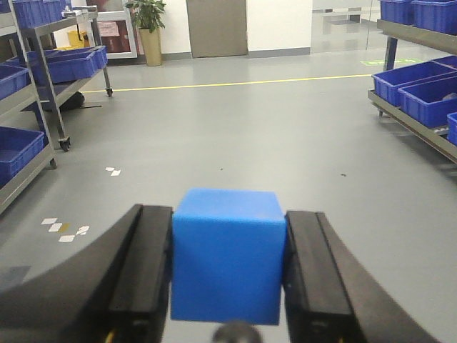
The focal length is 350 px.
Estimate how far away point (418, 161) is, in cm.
213.7
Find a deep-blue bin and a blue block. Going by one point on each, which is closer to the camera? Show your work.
Deep-blue bin: pixel (390, 80), depth ≈ 253.0 cm
Blue block: pixel (229, 232), depth ≈ 10.2 cm
Depths: 10.2 < 253.0
Answer: blue block
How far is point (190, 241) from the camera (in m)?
0.104
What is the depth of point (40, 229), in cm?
178.8
